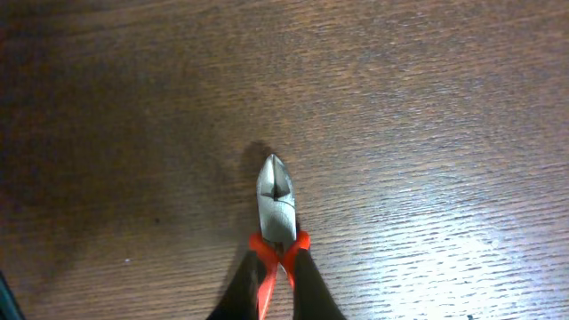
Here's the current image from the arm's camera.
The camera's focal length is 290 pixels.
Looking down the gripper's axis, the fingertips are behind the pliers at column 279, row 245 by 9 millimetres.
